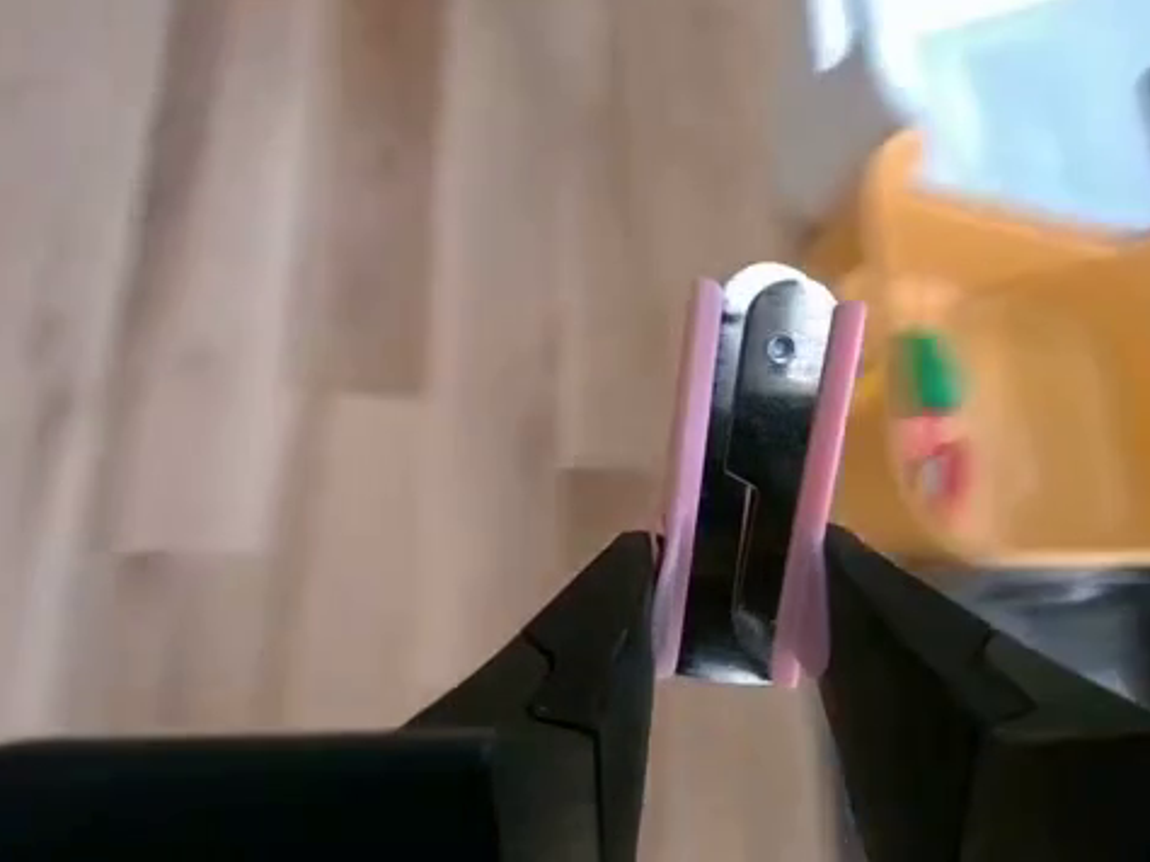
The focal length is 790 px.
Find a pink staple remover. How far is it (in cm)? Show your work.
Location: (773, 337)
Endpoints: (734, 682), (780, 266)
Size in pixels = sqrt((780 - 734)**2 + (682 - 266)**2) = 419 px
Physical size ~ 5.6 cm
Distance from the camera = focal length * physical size / size in pixels = 790 * 5.6 / 419 = 10.6 cm
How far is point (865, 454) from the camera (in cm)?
24.3
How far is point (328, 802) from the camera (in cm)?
3.6
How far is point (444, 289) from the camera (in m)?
0.265
